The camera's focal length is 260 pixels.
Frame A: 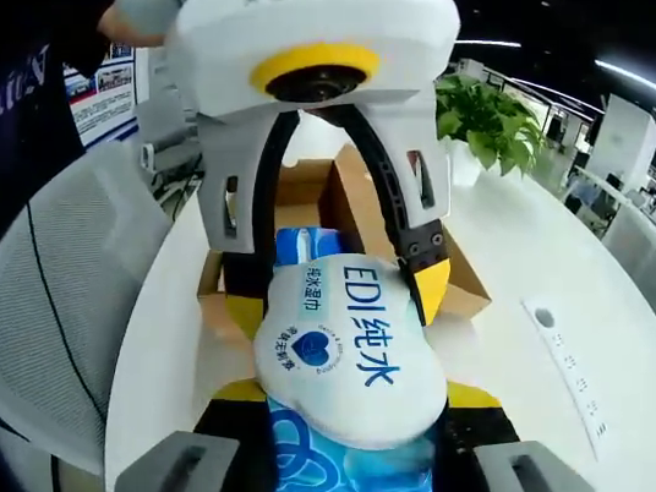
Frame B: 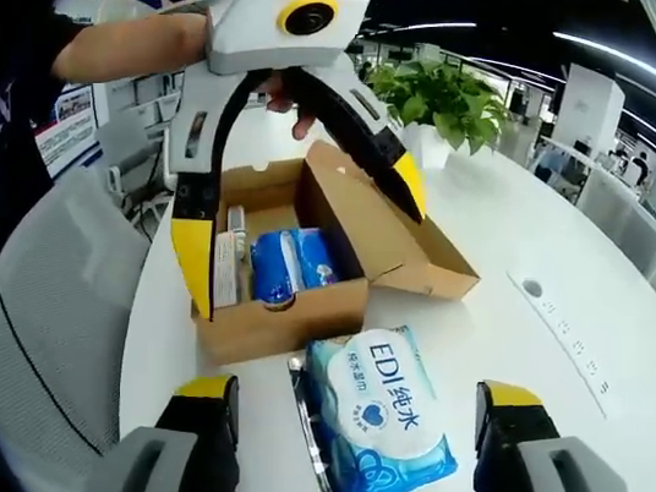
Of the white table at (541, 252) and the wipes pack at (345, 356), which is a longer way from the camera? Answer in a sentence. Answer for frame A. The white table, it's more distant.
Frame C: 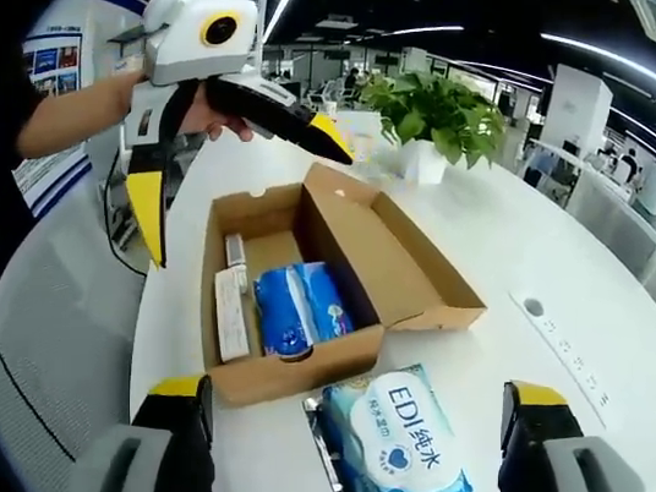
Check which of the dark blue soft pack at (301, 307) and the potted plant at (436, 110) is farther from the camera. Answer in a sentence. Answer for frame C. My answer is the potted plant.
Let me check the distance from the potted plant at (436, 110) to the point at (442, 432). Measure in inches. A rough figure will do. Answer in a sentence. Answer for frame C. It comes to 24 inches.
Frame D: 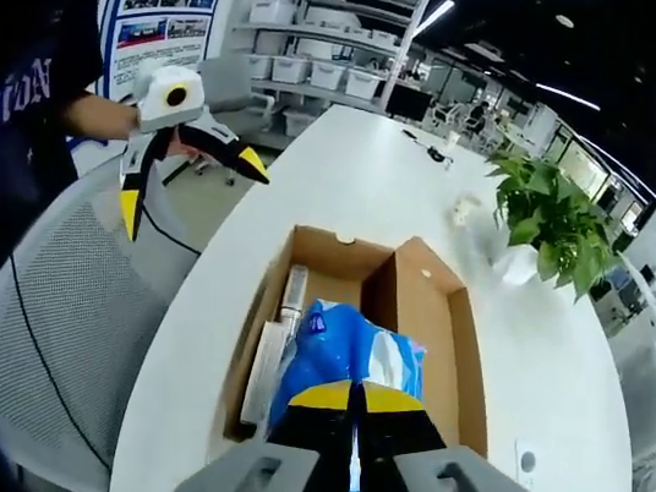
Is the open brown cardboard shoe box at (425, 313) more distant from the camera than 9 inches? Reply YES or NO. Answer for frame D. YES
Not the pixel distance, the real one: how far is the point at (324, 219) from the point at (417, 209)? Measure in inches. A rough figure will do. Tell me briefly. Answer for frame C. approx 11 inches
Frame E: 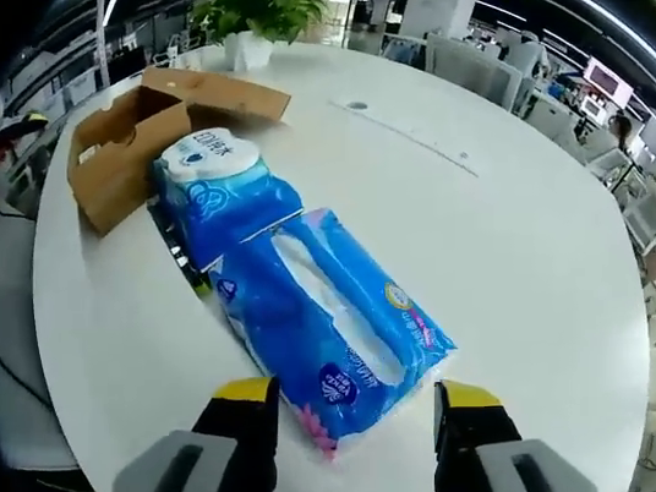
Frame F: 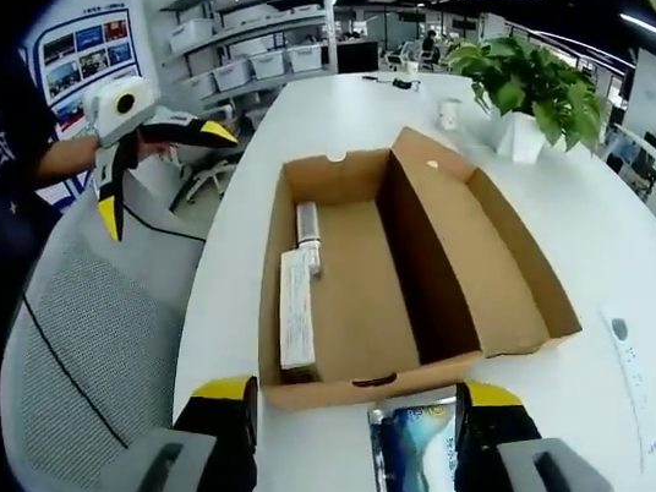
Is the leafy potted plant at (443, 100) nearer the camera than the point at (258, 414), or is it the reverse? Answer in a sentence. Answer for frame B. The point at (258, 414) is in front.
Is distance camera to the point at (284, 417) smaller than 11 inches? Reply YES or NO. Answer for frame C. YES
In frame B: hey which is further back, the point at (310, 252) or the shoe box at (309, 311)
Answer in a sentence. I think the point at (310, 252).
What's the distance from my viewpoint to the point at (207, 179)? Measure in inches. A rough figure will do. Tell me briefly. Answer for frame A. Looks like 4 inches.
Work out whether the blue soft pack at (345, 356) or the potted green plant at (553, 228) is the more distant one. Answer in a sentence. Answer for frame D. The potted green plant is the farther one.
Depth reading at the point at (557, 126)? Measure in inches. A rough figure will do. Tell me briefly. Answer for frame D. Depth: 152 inches.
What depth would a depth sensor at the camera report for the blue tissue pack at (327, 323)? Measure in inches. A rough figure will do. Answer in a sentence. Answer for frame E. It's roughly 5 inches from the lens.
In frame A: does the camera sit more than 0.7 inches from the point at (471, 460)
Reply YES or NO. YES
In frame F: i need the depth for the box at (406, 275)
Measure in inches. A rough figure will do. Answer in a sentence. I'd say 11 inches.
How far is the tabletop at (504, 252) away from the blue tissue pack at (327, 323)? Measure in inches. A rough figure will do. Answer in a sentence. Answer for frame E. My estimate is 9 inches.
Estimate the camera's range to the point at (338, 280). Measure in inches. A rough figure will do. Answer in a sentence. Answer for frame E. That's 5 inches.
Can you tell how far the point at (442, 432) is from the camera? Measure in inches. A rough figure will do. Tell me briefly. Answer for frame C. Roughly 6 inches from the viewpoint.
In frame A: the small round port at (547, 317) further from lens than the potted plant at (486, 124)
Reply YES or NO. NO
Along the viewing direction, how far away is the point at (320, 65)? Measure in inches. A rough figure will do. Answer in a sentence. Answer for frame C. The depth is 201 inches.
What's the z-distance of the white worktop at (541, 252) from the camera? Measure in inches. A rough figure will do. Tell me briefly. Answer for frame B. Roughly 15 inches from the viewpoint.
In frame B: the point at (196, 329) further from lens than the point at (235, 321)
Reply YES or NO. YES
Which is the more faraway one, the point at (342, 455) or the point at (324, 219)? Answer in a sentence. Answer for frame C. The point at (324, 219), it's more distant.
